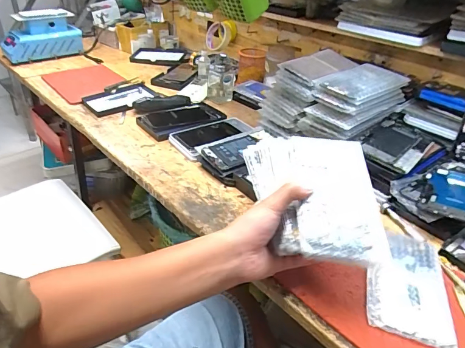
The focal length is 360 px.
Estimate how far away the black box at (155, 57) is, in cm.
125.4
